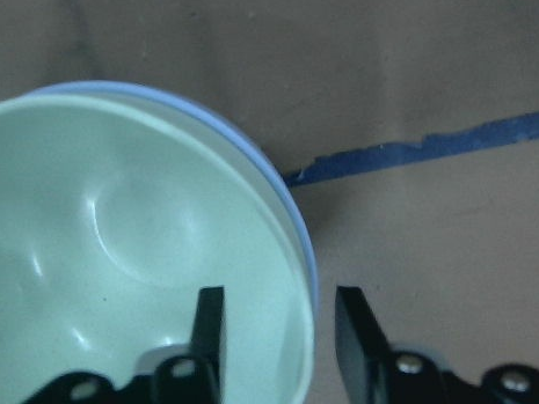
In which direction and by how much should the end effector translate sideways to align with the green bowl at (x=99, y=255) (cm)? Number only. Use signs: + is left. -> +7.1
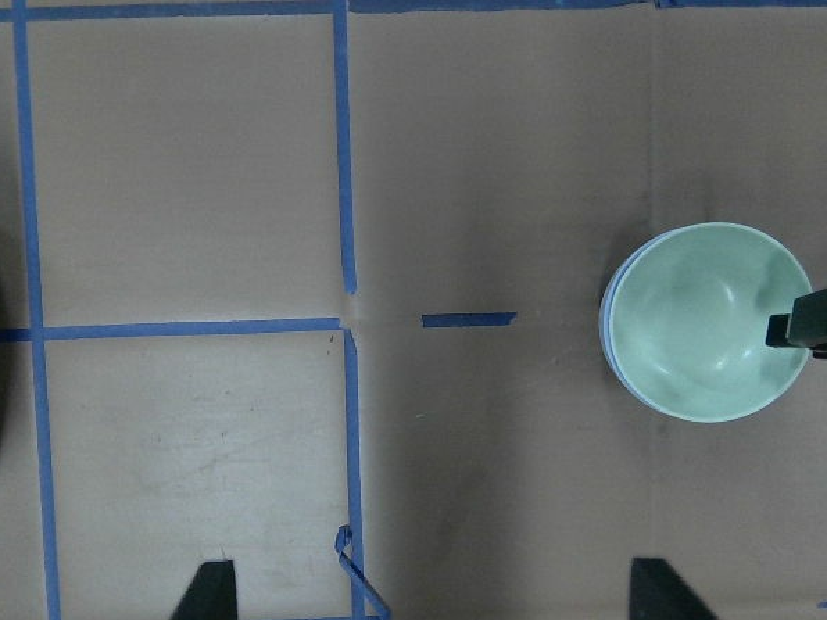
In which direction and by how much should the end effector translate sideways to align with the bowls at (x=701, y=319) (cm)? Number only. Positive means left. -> -22.0
